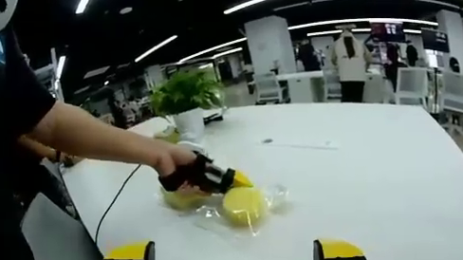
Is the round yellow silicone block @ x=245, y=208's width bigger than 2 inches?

Yes

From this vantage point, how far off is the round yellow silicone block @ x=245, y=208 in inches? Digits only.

13.3

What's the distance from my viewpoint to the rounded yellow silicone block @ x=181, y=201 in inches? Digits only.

17.0

